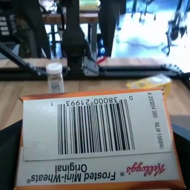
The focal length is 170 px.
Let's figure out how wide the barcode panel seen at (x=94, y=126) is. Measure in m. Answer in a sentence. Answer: The estimated width of the barcode panel seen at (x=94, y=126) is 0.02 meters.
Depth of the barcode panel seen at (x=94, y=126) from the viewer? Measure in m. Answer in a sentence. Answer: The z-distance from the camera to the barcode panel seen at (x=94, y=126) is 0.07 meters.
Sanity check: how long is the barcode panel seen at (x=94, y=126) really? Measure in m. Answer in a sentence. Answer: Measured along its longest side, the barcode panel seen at (x=94, y=126) is about 0.03 meters.
